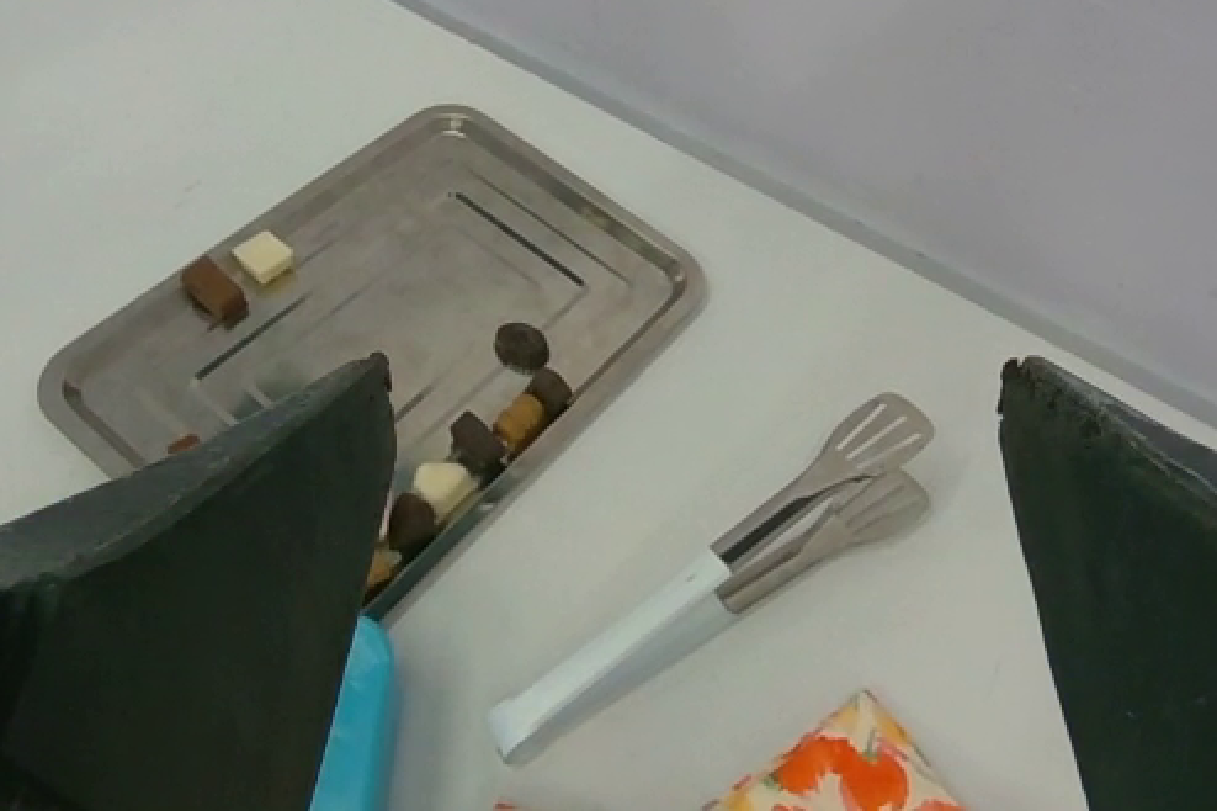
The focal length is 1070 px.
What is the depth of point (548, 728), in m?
0.54
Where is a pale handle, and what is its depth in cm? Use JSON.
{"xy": [676, 617], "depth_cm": 56.0}
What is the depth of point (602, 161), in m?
0.80
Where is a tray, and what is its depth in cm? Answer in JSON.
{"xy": [452, 235], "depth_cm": 73.2}
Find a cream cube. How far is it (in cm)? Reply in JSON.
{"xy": [262, 255], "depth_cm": 68.0}
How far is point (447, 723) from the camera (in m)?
0.54
